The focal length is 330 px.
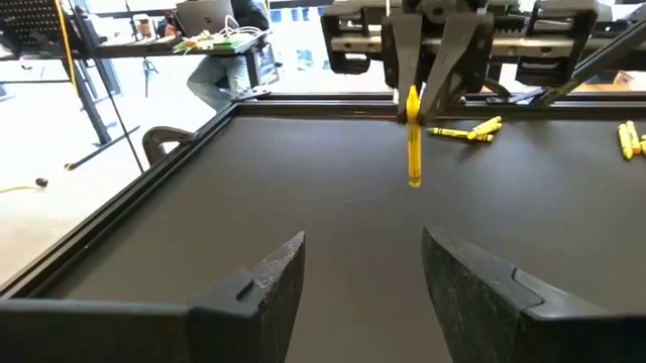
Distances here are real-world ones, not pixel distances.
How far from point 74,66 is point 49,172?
0.78m

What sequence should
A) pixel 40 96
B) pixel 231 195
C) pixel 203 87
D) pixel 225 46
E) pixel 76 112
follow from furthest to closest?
pixel 40 96, pixel 76 112, pixel 203 87, pixel 225 46, pixel 231 195

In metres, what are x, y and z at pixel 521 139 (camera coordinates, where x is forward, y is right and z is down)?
(0.438, 0.264, -0.061)

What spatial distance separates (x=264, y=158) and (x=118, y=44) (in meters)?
1.81

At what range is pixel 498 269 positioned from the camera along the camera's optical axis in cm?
7.4

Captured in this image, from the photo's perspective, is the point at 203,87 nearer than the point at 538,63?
No

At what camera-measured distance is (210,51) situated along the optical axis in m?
1.67

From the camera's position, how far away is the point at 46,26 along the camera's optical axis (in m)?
1.71

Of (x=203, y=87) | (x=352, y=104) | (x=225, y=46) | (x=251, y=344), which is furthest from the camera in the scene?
(x=203, y=87)

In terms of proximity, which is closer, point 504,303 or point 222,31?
point 504,303

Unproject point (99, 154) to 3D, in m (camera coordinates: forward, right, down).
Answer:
(2.381, -1.665, -0.221)

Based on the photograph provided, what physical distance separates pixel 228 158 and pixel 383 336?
31.5 centimetres

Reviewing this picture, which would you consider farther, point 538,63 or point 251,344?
point 538,63

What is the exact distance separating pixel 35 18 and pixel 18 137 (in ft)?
5.01

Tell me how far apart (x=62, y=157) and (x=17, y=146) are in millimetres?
543

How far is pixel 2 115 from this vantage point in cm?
308.4

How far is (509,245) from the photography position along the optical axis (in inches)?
11.11

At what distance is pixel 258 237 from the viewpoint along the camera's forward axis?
1.022 feet

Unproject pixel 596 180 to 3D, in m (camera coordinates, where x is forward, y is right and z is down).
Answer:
(0.352, 0.295, -0.004)

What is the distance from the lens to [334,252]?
11.38 inches

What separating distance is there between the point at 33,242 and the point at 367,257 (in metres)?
2.03

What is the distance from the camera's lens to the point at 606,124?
460mm

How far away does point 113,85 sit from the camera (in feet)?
10.57
